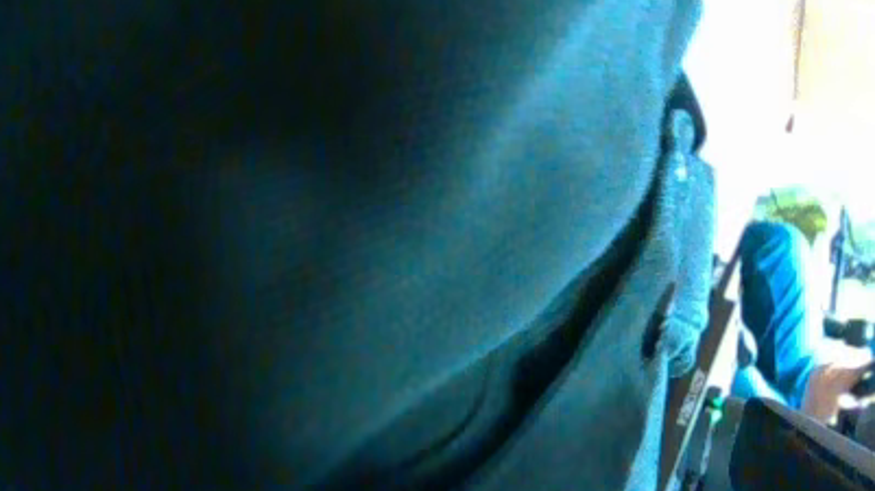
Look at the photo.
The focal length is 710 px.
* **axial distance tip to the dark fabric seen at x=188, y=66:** 0.012 metres
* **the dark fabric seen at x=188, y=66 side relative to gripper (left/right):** Left
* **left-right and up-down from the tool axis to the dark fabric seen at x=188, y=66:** 0.024 metres left, 0.047 metres up
